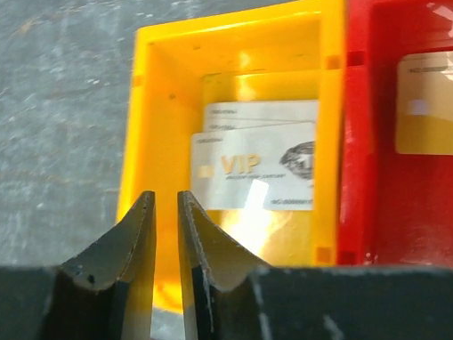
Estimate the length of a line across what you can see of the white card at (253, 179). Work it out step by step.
Actual span ≈ 5.2 cm
Edge pixels: (253, 128), (253, 207)
Apparent span = 207 − 128 = 79 px
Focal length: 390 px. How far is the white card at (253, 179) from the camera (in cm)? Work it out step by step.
Distance = focal length × actual span / apparent span = 390 × 5.2 / 79 = 25.7 cm
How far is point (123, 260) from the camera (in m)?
0.081
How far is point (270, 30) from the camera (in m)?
0.204
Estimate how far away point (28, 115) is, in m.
0.402
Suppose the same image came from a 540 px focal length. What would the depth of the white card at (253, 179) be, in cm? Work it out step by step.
Distance = focal length × actual span / apparent span = 540 × 5.2 / 79 = 35.5 cm
